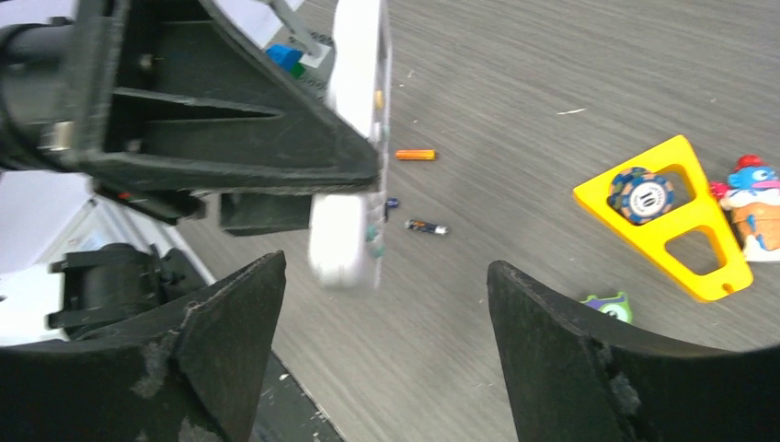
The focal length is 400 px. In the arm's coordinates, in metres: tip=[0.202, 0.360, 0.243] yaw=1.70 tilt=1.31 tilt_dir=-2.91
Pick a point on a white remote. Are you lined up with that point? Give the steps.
White remote: pixel (345, 249)
Going straight down, the gripper lands at: (384, 267)
Offset right in the image ≈ -0.003 m
Offset up in the image ≈ -0.002 m
Image right, in the arm's axes = (cos(yaw), sin(yaw)) = (cos(1.70), sin(1.70)) = (-0.129, 0.992)
Image up, in the arm's axes = (-sin(yaw), cos(yaw)) = (-0.992, -0.129)
Move = offset right * image right + offset up * image up = -0.003 * (-0.129, 0.992) + (-0.002) * (-0.992, -0.129) = (0.002, -0.003) m
Target = tip + move = (0.202, 0.360) + (0.002, -0.003) = (0.204, 0.357) m
Distance to move = sqrt(0.002^2 + (-0.003)^2) = 0.004 m
Lined up (within 0.02 m)? 0.004 < 0.02, so yes
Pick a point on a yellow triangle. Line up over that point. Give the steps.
Yellow triangle: pixel (664, 226)
Going straight down, the gripper lands at: (384, 267)
Offset right in the image ≈ 0.151 m
Offset up in the image ≈ 0.077 m
Image right, in the arm's axes = (cos(yaw), sin(yaw)) = (cos(1.70), sin(1.70)) = (-0.129, 0.992)
Image up, in the arm's axes = (-sin(yaw), cos(yaw)) = (-0.992, -0.129)
Move = offset right * image right + offset up * image up = 0.151 * (-0.129, 0.992) + 0.077 * (-0.992, -0.129) = (-0.096, 0.140) m
Target = tip + move = (0.202, 0.360) + (-0.096, 0.140) = (0.106, 0.500) m
Distance to move = sqrt((-0.096)^2 + 0.140^2) = 0.170 m
Lined up before moving (within 0.02 m)? 0.170 >= 0.02, so no
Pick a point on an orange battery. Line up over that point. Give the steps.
Orange battery: pixel (415, 155)
Going straight down, the gripper lands at: (384, 267)
Offset right in the image ≈ -0.052 m (as if seen from straight overhead; perspective puts the point's pixel right of the landing spot)
Offset up in the image ≈ 0.187 m
Image right, in the arm's axes = (cos(yaw), sin(yaw)) = (cos(1.70), sin(1.70)) = (-0.129, 0.992)
Image up, in the arm's axes = (-sin(yaw), cos(yaw)) = (-0.992, -0.129)
Move = offset right * image right + offset up * image up = -0.052 * (-0.129, 0.992) + 0.187 * (-0.992, -0.129) = (-0.179, -0.076) m
Target = tip + move = (0.202, 0.360) + (-0.179, -0.076) = (0.023, 0.284) m
Distance to move = sqrt((-0.179)^2 + (-0.076)^2) = 0.194 m
Lined up before moving (within 0.02 m)? 0.194 >= 0.02, so no
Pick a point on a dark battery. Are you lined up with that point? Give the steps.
Dark battery: pixel (426, 226)
Going straight down, the gripper lands at: (384, 267)
Offset right in the image ≈ -0.044 m (as if seen from straight overhead; perspective puts the point's pixel right of the landing spot)
Offset up in the image ≈ 0.106 m
Image right, in the arm's axes = (cos(yaw), sin(yaw)) = (cos(1.70), sin(1.70)) = (-0.129, 0.992)
Image up, in the arm's axes = (-sin(yaw), cos(yaw)) = (-0.992, -0.129)
Move = offset right * image right + offset up * image up = -0.044 * (-0.129, 0.992) + 0.106 * (-0.992, -0.129) = (-0.099, -0.057) m
Target = tip + move = (0.202, 0.360) + (-0.099, -0.057) = (0.103, 0.303) m
Distance to move = sqrt((-0.099)^2 + (-0.057)^2) = 0.114 m
Lined up (within 0.02 m)? 0.114 >= 0.02, so no
